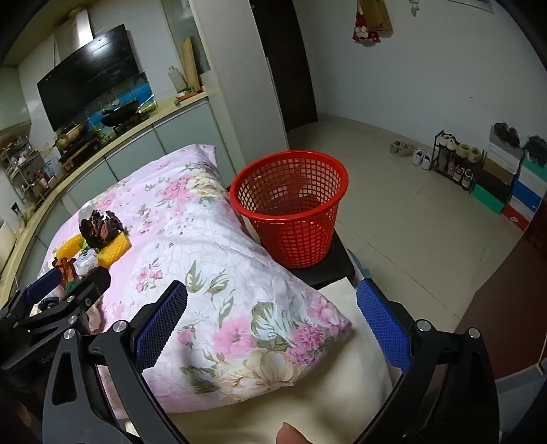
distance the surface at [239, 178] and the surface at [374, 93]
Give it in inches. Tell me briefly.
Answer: From the surface at [239, 178] to the surface at [374, 93] it is 73.6 inches.
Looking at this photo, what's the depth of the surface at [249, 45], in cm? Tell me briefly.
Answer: The estimated depth of the surface at [249, 45] from the camera is 80.2 centimeters.
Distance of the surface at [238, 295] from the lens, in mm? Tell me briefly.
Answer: Along the camera's viewing axis, the surface at [238, 295] is 202 millimeters out.
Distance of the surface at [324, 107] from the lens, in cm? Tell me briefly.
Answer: The distance between the lens and the surface at [324, 107] is 214.7 centimeters.
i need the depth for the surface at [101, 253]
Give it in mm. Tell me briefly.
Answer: The surface at [101, 253] sits 284 millimeters from the camera.
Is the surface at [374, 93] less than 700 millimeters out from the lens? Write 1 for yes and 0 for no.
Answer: 0
